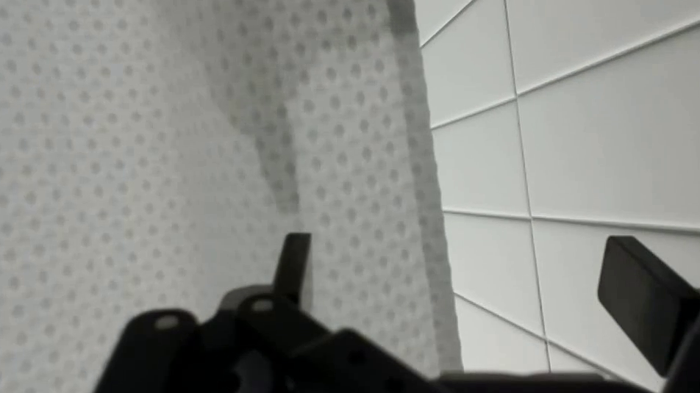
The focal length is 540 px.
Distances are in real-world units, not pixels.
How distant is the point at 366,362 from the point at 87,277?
0.160 metres

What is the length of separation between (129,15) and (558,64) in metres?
0.208

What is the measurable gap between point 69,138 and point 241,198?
0.257 ft

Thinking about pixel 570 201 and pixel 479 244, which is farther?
pixel 479 244

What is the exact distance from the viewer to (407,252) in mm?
192

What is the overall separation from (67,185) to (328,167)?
0.104m

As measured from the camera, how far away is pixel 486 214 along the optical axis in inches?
15.28

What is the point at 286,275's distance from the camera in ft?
0.428

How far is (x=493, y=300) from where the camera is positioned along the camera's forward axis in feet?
1.300

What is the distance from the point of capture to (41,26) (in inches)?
8.28

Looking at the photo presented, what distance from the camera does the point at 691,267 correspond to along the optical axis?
21.0cm

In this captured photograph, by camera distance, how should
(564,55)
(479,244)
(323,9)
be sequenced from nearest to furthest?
(323,9)
(564,55)
(479,244)

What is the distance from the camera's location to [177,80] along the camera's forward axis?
8.43 inches

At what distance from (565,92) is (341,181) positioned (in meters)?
0.156

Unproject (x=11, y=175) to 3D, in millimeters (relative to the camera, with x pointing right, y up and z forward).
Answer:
(-122, 8, 197)

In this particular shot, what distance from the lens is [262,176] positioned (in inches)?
7.28

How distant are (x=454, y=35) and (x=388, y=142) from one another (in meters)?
0.256

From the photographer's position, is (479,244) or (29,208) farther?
(479,244)

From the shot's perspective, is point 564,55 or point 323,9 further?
point 564,55

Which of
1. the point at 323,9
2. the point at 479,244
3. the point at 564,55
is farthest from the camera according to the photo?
the point at 479,244

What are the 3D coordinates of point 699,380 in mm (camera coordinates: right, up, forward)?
(56, -30, 86)

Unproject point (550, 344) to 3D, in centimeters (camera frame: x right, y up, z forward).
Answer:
(12.1, -9.0, 32.4)

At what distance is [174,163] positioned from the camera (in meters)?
0.225
